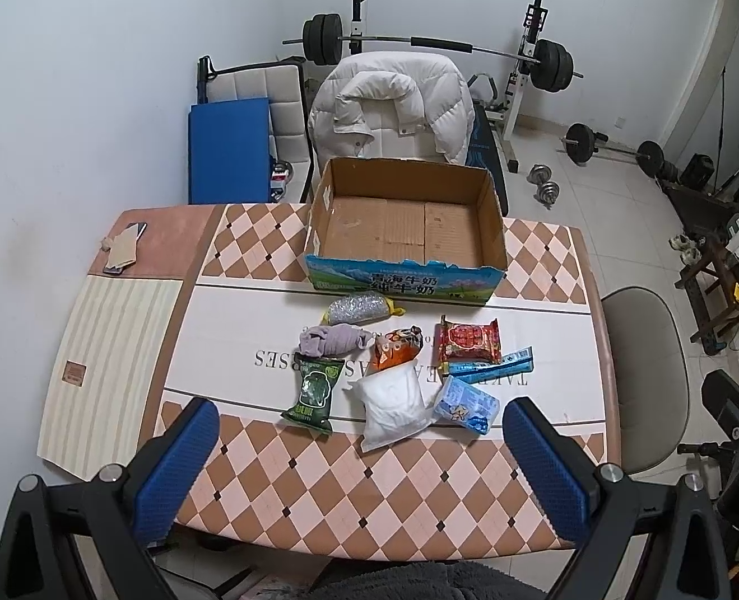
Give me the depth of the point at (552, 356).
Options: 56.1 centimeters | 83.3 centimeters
56.1 centimeters
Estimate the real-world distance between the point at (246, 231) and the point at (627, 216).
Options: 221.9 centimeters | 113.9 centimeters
221.9 centimeters
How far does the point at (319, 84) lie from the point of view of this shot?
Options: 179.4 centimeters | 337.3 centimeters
179.4 centimeters
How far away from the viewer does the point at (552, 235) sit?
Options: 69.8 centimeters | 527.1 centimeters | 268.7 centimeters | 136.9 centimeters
69.8 centimeters
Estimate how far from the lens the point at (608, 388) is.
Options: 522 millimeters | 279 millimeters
522 millimeters
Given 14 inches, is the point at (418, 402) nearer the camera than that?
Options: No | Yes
No
